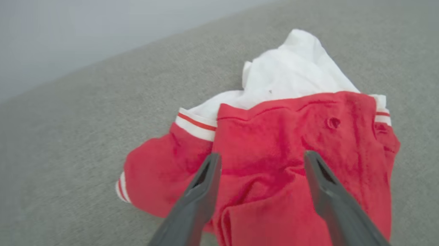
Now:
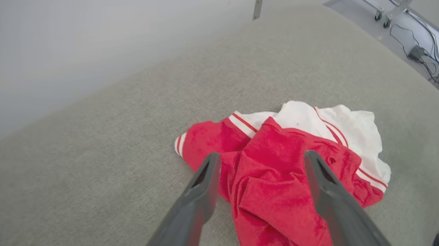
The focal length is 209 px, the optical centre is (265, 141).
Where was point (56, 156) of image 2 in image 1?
[137, 75]
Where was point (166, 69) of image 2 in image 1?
[243, 14]
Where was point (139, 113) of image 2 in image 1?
[215, 47]
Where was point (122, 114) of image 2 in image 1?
[199, 46]
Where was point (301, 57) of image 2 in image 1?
[387, 11]
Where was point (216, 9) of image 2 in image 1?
out of view
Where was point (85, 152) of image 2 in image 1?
[163, 74]
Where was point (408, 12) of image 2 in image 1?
out of view
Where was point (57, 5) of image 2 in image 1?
out of view
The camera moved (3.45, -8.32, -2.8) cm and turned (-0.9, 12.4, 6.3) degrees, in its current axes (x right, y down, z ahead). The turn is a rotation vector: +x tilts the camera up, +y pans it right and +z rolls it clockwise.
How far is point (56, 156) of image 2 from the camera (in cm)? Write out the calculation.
Match in image 1: (137, 75)
Lens distortion: too large to triangulate
Estimated depth ≈ 23.8 cm
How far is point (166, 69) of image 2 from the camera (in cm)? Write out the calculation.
Match in image 1: (243, 14)
Lens distortion: small
With the camera's turn undone = (243, 14) rotated by (0.9, -12.4, -6.3) degrees = (180, 8)
Disparity in y = 8 − 69 = -61 px
Pixels from centre = 8 − 141 = -133 px
Depth = (focal length × move down − pixels from centre × move ahead) / disparity = (209 × (-8.32) − (-133) × (-2.8)) / (-61) = (-1738.88 − 372.4) / (-61) = -2111.28 / (-61) = 34.6 cm
